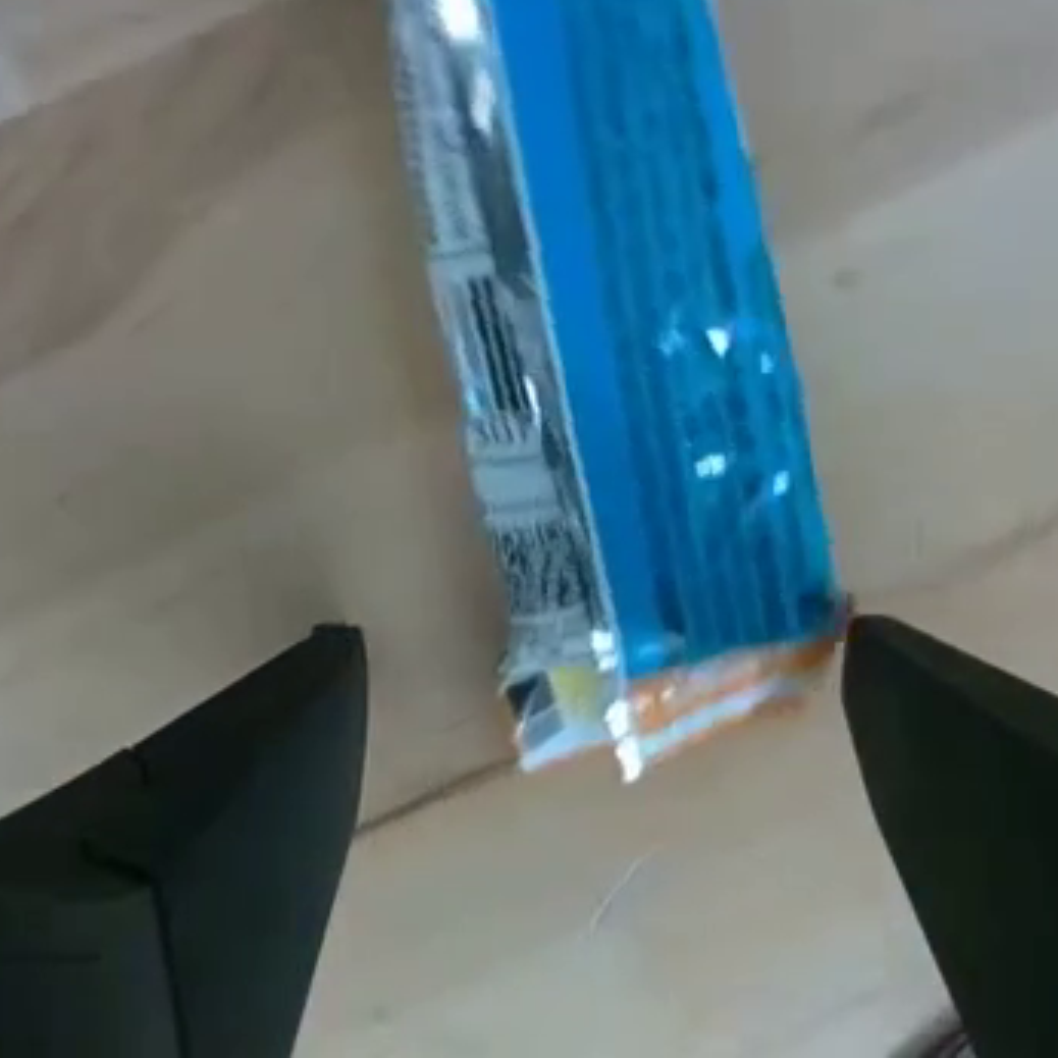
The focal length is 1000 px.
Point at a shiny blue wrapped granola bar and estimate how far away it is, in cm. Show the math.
Pixel: (616, 386)
Edges: (460, 379), (785, 318)
Size in pixels = sqrt((785 - 460)^2 + (379 - 318)^2) = 331 px
Real size: about 3.0 cm
Depth = focal length * real size / size in pixels = 1000 * 3.0 / 331 = 9.1 cm
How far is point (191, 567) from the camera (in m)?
0.105
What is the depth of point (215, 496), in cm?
10.4
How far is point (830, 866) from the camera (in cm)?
12.4
